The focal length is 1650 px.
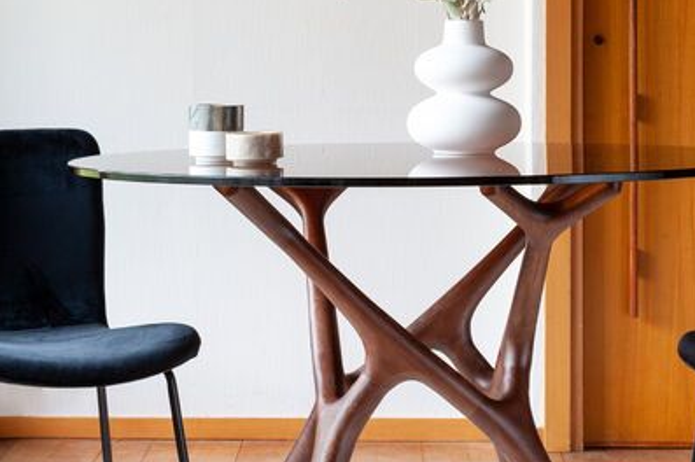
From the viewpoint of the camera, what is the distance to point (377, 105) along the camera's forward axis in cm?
427

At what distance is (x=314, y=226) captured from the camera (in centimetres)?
265

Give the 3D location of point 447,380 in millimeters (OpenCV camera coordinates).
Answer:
(146, 220, 2420)

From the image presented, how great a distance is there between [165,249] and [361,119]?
2.00 ft

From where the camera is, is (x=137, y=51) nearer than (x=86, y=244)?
No

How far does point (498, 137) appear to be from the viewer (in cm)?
273

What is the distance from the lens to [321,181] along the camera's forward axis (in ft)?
7.12

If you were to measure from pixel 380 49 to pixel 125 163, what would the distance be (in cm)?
190

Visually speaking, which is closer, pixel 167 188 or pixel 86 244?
pixel 86 244

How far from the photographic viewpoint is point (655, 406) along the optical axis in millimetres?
4254

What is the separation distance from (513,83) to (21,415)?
154 centimetres

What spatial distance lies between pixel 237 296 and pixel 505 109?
1.71 meters

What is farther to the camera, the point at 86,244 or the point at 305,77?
the point at 305,77

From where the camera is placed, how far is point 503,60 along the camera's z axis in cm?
273

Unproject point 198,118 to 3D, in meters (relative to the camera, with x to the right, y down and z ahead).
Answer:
(-0.23, -0.18, 2.61)

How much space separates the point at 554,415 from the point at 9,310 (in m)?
1.62

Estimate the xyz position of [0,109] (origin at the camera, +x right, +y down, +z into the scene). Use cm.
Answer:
(-89, -31, 432)

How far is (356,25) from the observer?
14.0ft

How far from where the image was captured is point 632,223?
165 inches

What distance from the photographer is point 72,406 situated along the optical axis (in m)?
4.34

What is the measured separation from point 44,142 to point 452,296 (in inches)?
36.1
